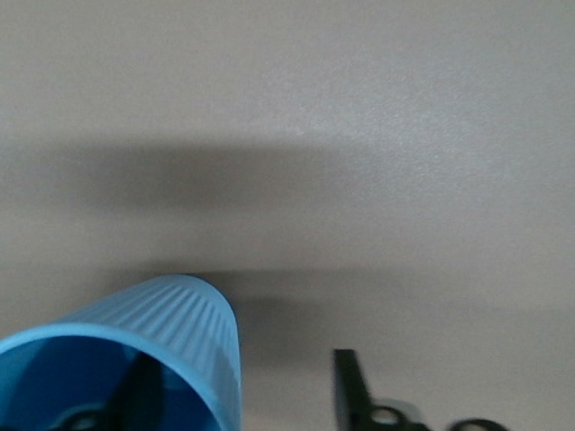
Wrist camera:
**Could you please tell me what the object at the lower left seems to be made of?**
It seems to be made of plastic.

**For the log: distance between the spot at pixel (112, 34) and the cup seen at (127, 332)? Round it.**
15 cm.

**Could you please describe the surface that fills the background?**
A plain, greyish-beige surface

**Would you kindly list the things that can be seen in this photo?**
A blue ribbed cup and the black parts of a gripper are in view.

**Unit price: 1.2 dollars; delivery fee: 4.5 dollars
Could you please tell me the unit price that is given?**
The unit price is 1.2 dollars.

